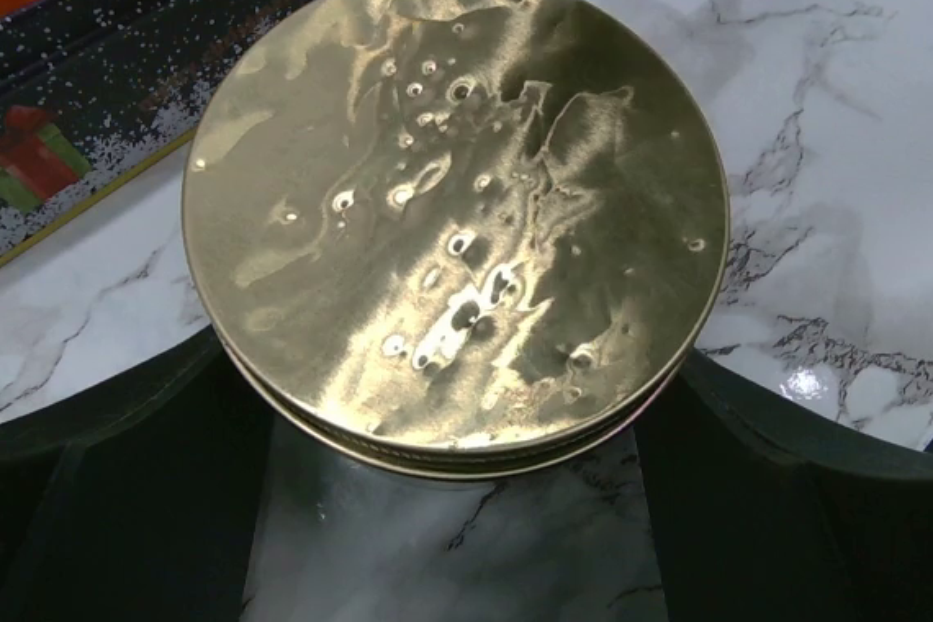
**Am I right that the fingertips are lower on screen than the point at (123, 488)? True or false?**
False.

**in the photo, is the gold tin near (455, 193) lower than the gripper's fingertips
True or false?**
False.

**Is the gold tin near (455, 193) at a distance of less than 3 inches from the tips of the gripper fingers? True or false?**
True.

